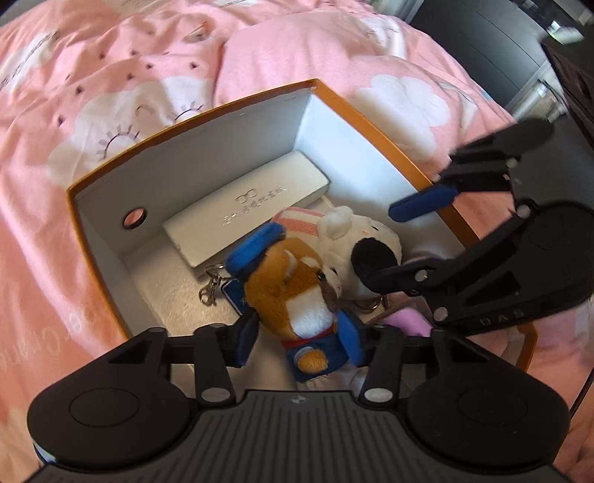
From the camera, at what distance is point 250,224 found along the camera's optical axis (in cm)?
23.5

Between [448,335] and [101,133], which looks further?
[101,133]

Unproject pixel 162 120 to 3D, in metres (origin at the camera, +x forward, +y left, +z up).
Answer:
(0.271, 0.159, 0.151)

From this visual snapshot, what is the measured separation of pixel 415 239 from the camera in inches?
8.99

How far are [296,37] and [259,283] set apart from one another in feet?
1.086

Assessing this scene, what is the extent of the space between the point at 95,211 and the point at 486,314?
0.748ft

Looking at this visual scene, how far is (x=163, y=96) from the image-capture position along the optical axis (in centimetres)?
27.9

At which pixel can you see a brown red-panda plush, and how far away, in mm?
(293, 294), 146 mm

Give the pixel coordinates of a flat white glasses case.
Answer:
(245, 208)

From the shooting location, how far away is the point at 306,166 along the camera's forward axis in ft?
0.902

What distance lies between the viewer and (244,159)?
0.241 metres

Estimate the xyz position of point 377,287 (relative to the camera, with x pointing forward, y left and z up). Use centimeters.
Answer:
(16.4, -4.9, -2.4)

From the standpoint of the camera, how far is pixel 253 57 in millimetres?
290

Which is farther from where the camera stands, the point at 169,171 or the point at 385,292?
the point at 169,171

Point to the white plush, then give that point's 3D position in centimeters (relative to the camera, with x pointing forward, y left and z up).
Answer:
[353,238], at (19.8, -4.0, 0.7)

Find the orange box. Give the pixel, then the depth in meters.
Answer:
[369,131], 0.201 meters

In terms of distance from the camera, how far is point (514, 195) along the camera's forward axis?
0.340 ft

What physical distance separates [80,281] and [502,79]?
205.5cm

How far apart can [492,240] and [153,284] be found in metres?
0.246

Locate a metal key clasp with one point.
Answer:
(208,290)

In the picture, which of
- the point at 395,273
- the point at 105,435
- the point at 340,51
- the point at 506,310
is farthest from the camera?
the point at 340,51

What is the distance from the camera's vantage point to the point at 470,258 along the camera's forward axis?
11.0 cm
